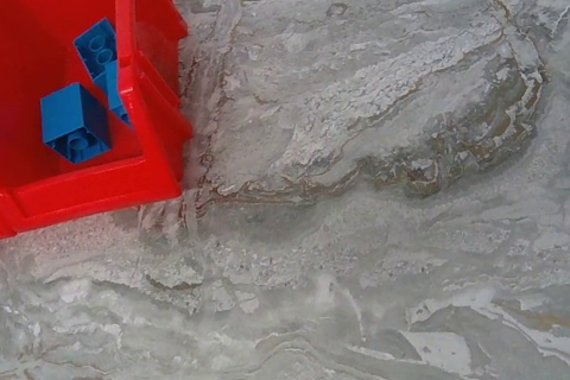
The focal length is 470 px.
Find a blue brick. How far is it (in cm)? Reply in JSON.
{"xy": [95, 45], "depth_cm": 33.0}
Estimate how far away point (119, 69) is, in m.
0.246
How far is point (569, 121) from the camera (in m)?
0.251
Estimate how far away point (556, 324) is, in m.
0.225
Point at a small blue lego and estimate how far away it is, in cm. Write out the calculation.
Pixel: (74, 119)
Edges: (60, 90), (88, 158)
Span in pixels = √((88 − 60)² + (158 − 90)²) = 74 px
True span ≈ 4.8 cm
Distance = focal length × true span ÷ span in pixels = 470 × 4.8 ÷ 74 = 30.5 cm
